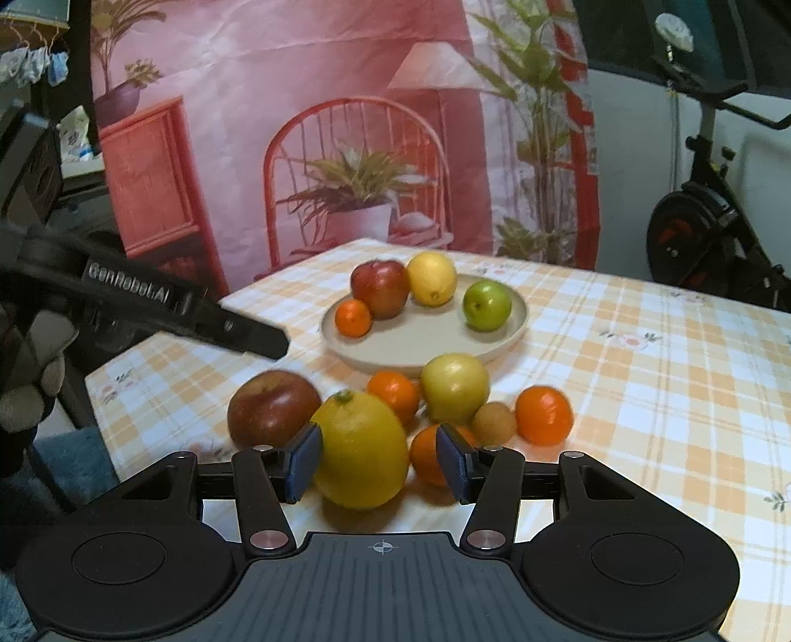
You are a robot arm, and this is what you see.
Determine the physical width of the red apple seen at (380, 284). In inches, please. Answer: 2 in.
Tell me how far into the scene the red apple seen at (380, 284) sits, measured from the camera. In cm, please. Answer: 35 cm.
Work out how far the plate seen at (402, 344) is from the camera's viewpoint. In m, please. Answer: 0.34 m.
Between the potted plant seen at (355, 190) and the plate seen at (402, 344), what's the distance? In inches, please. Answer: 21 in.
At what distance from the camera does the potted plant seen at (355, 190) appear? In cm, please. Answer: 74 cm.
